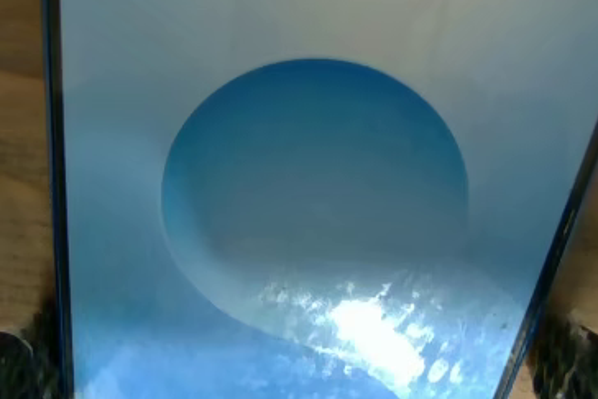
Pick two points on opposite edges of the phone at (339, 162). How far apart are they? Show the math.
Real size ≈ 7.7 cm
Edge pixels: (51, 162), (593, 162)
Apparent size = 593 − 51 = 542 px
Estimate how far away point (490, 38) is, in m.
0.068
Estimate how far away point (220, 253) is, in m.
0.080
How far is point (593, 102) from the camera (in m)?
0.072
